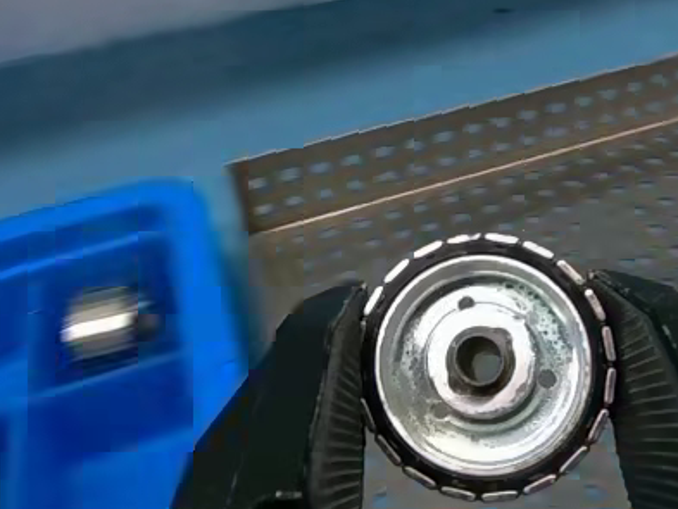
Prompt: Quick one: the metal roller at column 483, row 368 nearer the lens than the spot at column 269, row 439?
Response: No

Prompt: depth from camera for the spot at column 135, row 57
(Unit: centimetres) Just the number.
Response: 54.1

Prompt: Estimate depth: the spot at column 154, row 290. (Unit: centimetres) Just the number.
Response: 28.1

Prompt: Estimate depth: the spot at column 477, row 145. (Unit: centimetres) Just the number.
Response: 35.9

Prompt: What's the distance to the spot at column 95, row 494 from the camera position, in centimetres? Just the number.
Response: 24.1

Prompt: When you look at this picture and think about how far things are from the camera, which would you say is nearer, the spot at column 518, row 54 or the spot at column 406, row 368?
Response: spot at column 406, row 368

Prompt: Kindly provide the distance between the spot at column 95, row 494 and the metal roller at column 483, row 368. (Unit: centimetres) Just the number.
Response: 18.3

